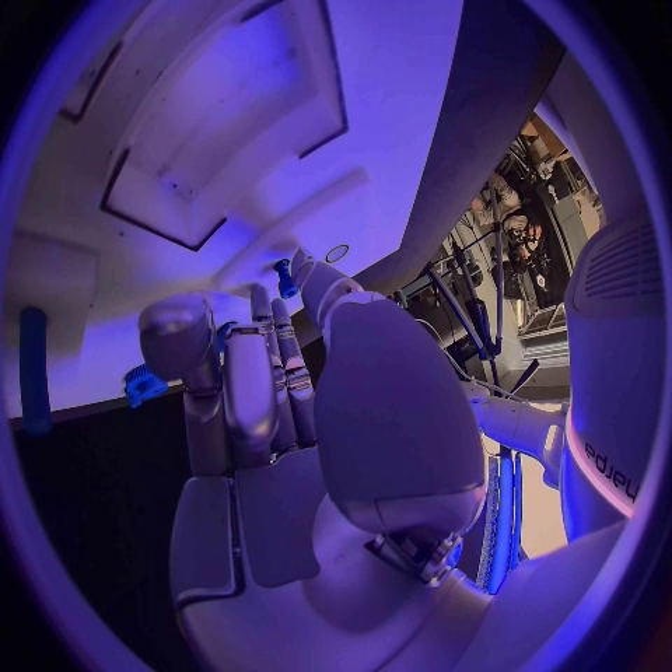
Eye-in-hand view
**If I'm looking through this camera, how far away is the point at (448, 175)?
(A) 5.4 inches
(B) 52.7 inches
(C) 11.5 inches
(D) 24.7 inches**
(A) 5.4 inches

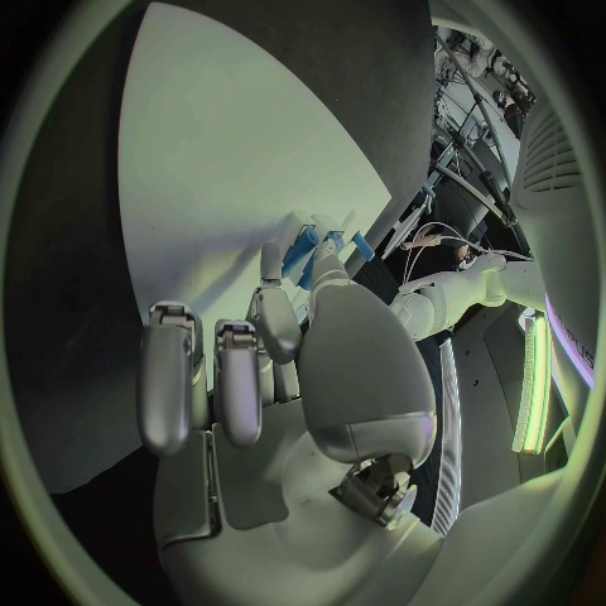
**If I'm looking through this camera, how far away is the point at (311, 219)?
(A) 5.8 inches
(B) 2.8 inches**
(A) 5.8 inches

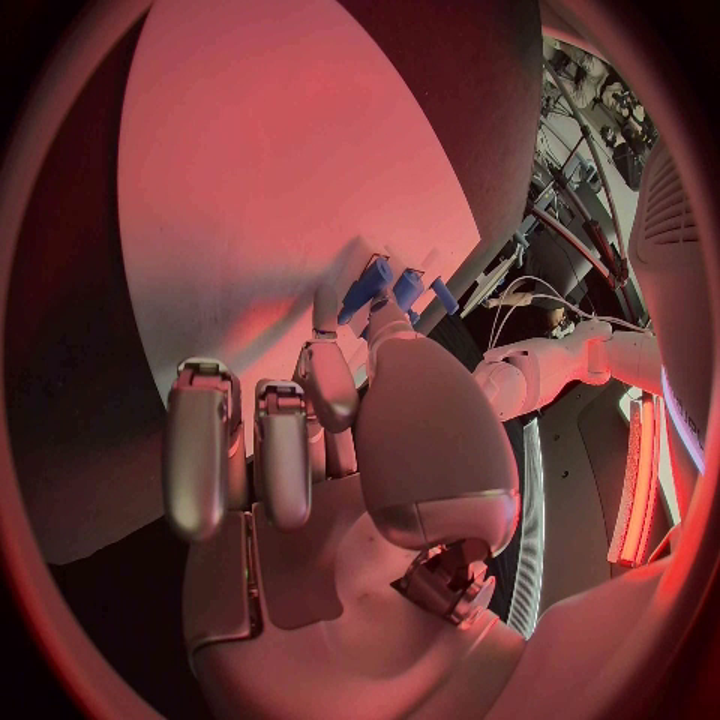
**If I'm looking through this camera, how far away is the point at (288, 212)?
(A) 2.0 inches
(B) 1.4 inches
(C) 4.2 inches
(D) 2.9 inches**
(D) 2.9 inches

